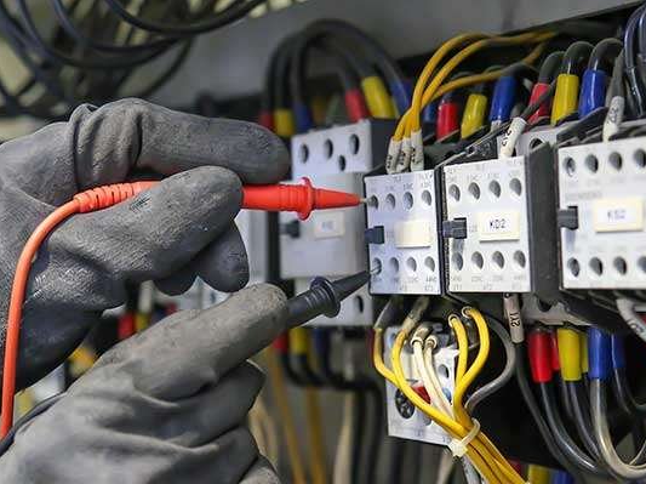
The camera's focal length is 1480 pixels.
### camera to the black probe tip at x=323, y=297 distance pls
62.4 centimetres

